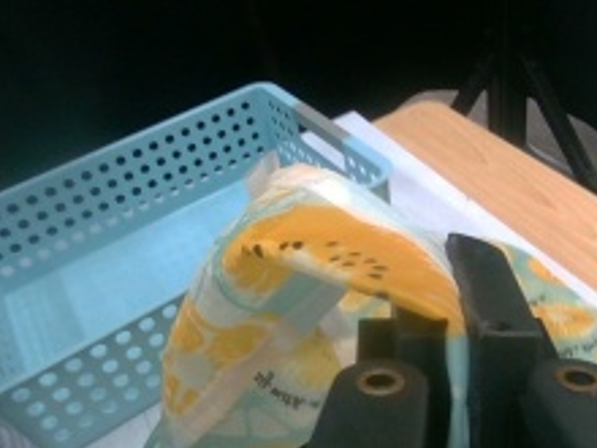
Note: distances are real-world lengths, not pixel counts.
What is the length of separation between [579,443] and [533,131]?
1665 mm

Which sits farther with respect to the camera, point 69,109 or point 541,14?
point 541,14

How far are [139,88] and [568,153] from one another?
3.193 ft

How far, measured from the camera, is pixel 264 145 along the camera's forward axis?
577 mm

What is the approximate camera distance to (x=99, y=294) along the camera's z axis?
501 mm

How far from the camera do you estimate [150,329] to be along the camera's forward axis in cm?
36.3

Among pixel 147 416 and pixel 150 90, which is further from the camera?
pixel 150 90

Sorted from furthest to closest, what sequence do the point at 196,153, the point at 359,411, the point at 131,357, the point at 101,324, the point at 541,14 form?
the point at 541,14 → the point at 196,153 → the point at 101,324 → the point at 131,357 → the point at 359,411

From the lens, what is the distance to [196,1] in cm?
117.2

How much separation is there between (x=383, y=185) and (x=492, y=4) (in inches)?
45.60

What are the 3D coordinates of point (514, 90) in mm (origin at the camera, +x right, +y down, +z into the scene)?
(552, -341, 1459)

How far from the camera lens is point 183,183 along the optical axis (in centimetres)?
55.3

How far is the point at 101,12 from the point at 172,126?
709mm

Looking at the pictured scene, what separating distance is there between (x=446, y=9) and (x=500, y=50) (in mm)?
166

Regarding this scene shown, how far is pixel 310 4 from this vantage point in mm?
1252

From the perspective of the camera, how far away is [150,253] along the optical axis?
52.4 cm

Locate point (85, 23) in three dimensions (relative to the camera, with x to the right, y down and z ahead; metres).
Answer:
(-0.370, -0.354, 1.127)

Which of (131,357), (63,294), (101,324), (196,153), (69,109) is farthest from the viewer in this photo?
(69,109)

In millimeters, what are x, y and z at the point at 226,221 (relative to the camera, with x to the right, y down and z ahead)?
(-61, -2, 538)

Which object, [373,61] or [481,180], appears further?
[373,61]

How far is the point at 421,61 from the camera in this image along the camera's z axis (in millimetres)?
1422

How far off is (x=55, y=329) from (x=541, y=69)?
1.273 m

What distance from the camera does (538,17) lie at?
132.1cm
